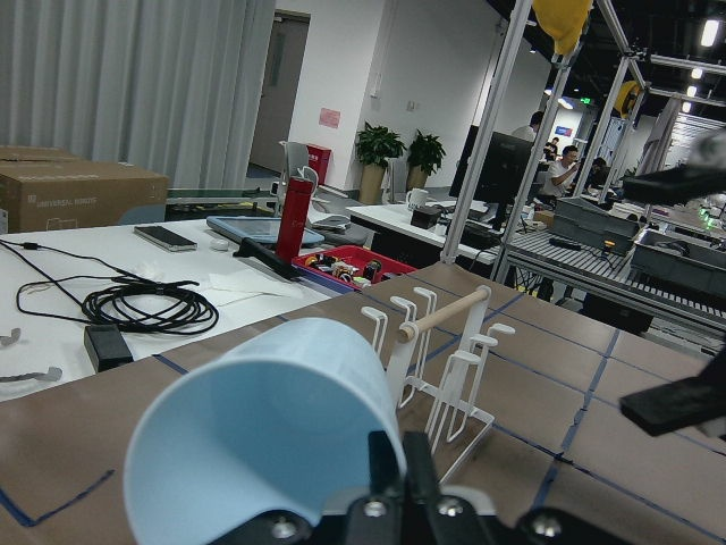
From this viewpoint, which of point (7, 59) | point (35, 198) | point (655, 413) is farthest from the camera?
point (7, 59)

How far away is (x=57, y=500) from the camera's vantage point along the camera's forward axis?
17.05 inches

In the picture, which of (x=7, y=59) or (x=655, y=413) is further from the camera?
(x=7, y=59)

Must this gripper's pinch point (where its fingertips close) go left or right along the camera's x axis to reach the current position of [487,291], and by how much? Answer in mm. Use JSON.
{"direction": "right", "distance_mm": 144}

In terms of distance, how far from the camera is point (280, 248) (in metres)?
1.36

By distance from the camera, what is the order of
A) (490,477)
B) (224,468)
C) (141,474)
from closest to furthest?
(141,474) < (224,468) < (490,477)

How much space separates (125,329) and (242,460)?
761mm

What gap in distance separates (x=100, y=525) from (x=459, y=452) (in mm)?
389

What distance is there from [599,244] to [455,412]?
1.85 m

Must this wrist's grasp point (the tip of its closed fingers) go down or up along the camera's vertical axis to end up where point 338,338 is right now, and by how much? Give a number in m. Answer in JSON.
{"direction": "up", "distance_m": 0.035}

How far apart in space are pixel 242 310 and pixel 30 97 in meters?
2.99

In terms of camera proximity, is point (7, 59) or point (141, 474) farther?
point (7, 59)

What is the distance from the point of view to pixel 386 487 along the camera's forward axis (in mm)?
125

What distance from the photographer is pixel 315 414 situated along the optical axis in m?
0.21

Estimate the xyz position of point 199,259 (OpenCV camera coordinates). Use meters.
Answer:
(-0.398, -0.037, 1.256)

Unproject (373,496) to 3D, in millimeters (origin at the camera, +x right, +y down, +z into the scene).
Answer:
(2, 49, 117)

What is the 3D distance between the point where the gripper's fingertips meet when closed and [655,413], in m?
0.17

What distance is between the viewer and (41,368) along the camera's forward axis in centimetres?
72.0

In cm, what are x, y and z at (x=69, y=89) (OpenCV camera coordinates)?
(-188.0, -117.9, 333.3)

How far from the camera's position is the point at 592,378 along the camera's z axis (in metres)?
0.94

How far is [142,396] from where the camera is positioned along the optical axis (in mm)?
589

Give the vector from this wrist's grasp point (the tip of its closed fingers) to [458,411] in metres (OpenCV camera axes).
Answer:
(0.115, 0.130, 0.562)

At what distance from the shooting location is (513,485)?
597 millimetres

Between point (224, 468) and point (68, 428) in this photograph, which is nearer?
point (224, 468)

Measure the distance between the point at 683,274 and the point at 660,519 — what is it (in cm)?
147.2

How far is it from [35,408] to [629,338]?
1.17 metres

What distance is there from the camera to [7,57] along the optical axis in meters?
2.99
